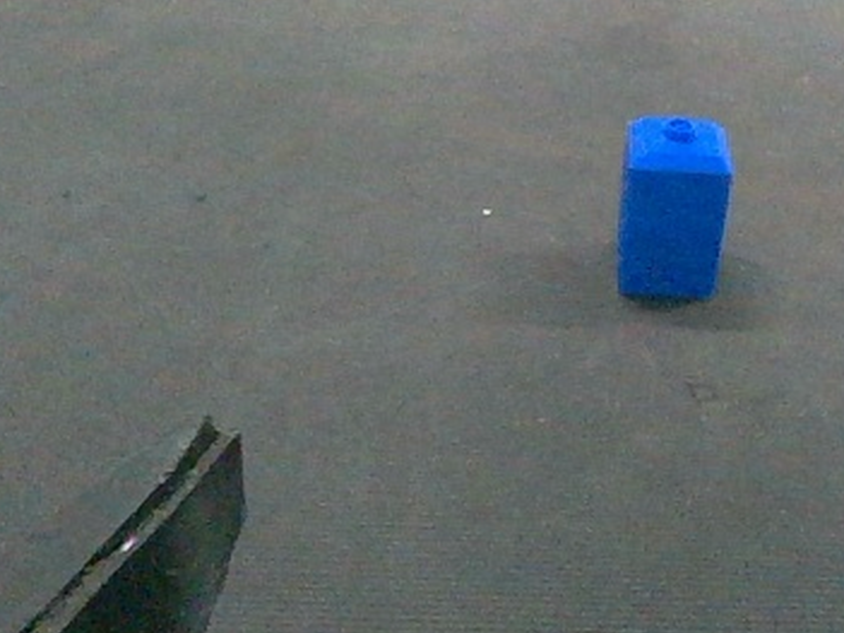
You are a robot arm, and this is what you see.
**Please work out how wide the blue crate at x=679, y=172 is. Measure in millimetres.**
Maybe 46 millimetres.

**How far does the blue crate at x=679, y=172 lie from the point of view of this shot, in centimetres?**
I'd estimate 41.7 centimetres.

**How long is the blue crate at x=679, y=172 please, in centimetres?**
Looks like 8.2 centimetres.

